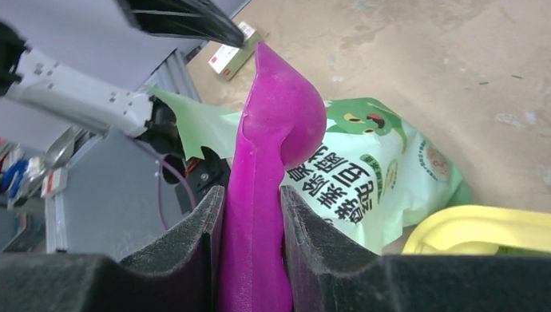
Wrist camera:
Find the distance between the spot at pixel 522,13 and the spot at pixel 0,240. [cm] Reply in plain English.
The spot at pixel 522,13 and the spot at pixel 0,240 sit about 319.3 cm from each other.
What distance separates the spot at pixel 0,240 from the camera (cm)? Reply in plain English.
Looking through the camera, the spot at pixel 0,240 is about 244.5 cm away.
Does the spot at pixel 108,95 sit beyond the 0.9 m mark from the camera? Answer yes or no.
No.
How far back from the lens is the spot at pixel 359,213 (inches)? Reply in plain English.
The camera sees the spot at pixel 359,213 at a depth of 11.7 in.
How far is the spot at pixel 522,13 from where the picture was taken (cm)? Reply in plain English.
The spot at pixel 522,13 is at a depth of 46.1 cm.
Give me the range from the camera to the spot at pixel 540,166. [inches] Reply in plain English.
The distance between the lens and the spot at pixel 540,166 is 15.8 in.
